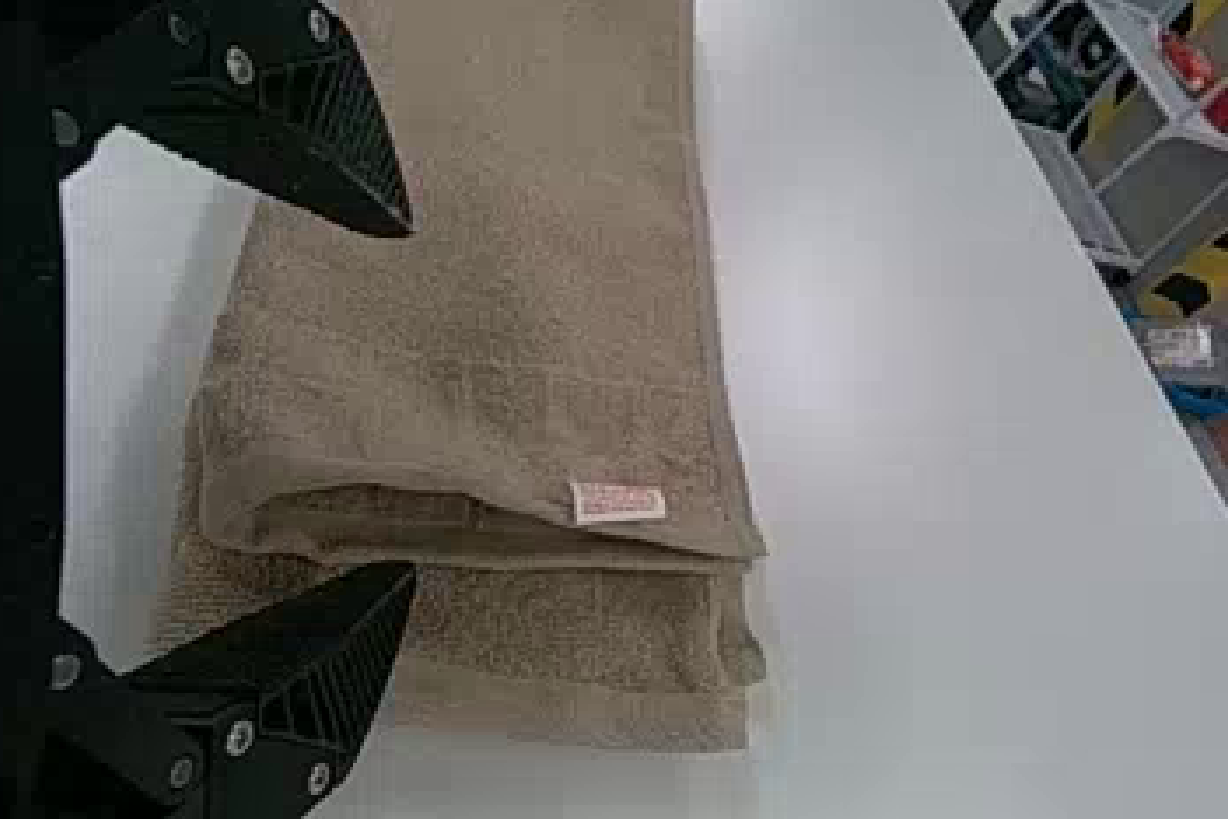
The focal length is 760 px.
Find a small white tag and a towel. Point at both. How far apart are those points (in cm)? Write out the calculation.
Small white tag: pixel (610, 505), depth ≈ 24.7 cm
Towel: pixel (460, 369), depth ≈ 25.3 cm
Offset in the image plane ≈ 6.8 cm
Depth offset = 25.3 - 24.7 = 0.6 cm
Straight-line distance = √(offset in the image plane² + depth offset²) = √(6.8² + 0.6²) = 6.8 cm
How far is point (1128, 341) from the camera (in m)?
0.448
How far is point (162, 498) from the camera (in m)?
0.212
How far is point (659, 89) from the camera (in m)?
0.391
